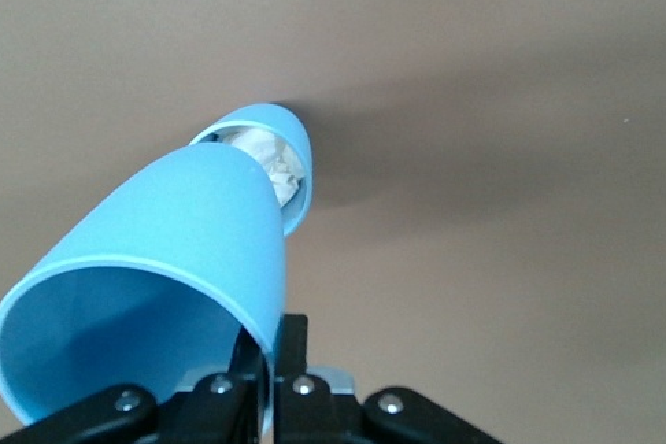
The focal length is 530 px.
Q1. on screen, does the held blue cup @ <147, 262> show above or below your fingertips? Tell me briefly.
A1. The held blue cup @ <147, 262> appears above the fingertips in the picture.

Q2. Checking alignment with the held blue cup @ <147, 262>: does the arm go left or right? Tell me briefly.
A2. Left for the held blue cup @ <147, 262>.

